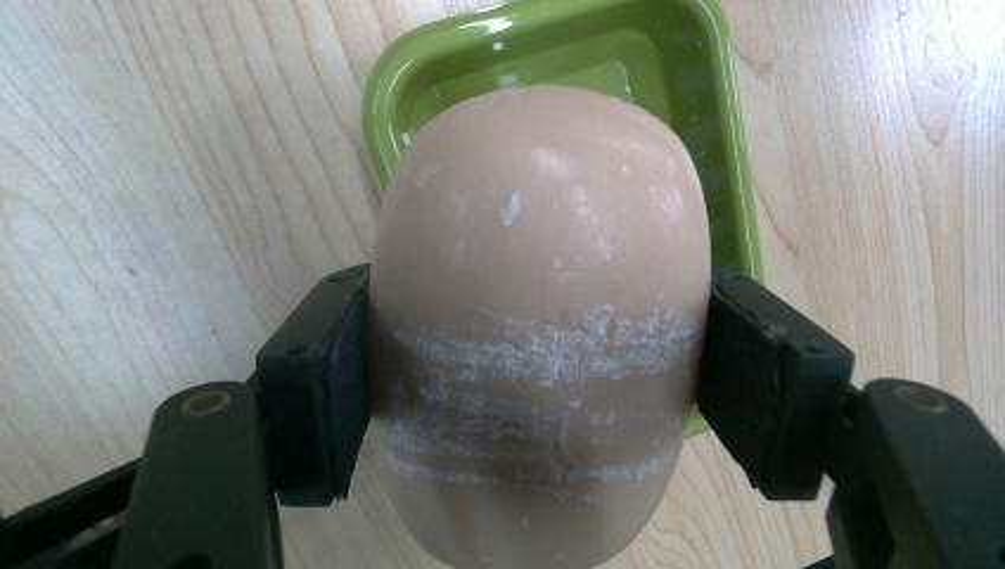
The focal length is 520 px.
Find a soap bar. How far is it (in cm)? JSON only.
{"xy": [534, 318], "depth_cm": 7.0}
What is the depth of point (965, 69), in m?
0.18
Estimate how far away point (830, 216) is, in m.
0.19
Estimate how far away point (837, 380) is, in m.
0.07
